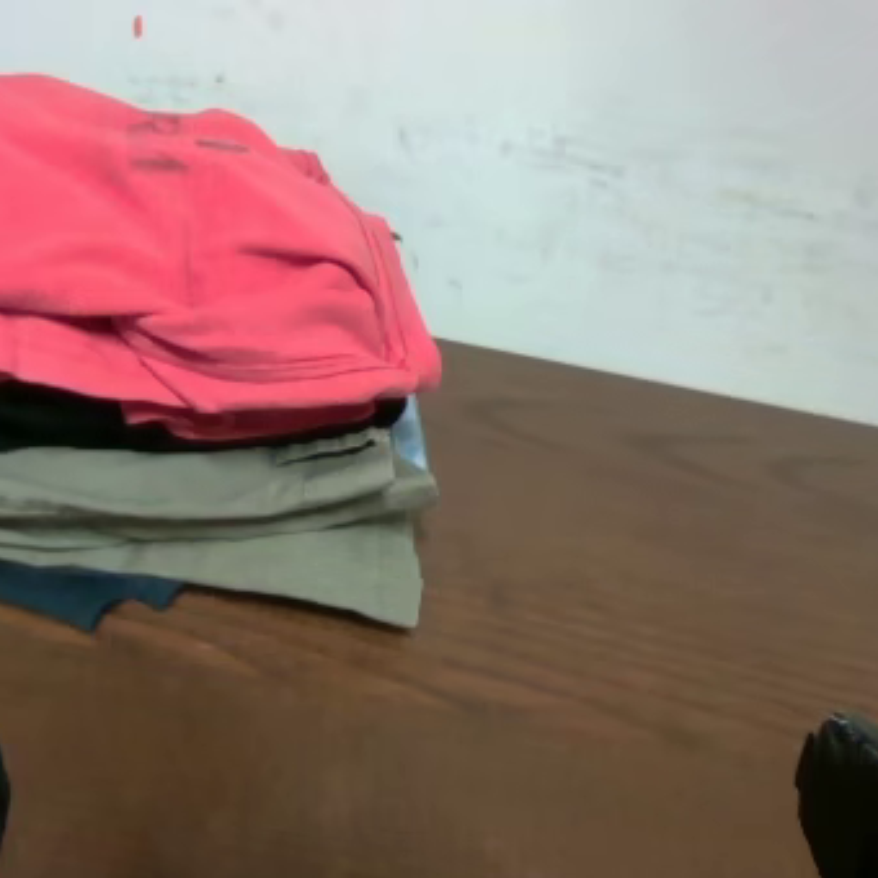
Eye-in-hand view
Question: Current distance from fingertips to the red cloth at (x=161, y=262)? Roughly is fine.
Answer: 25 cm

